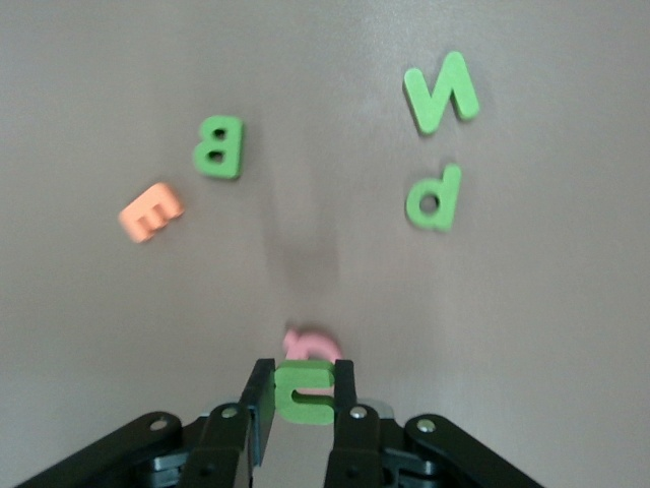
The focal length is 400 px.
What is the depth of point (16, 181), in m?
0.233
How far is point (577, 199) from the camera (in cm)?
19.8
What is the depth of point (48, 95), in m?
0.223
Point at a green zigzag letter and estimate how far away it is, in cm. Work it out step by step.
Position in the image: (454, 81)
Opposite edges: (410, 104), (472, 81)
Span in the image = sqrt((472 - 410)**2 + (104 - 81)**2) = 66 px
True span ~ 3.1 cm
Distance from the camera = focal length * true span / span in the image = 400 * 3.1 / 66 = 18.8 cm
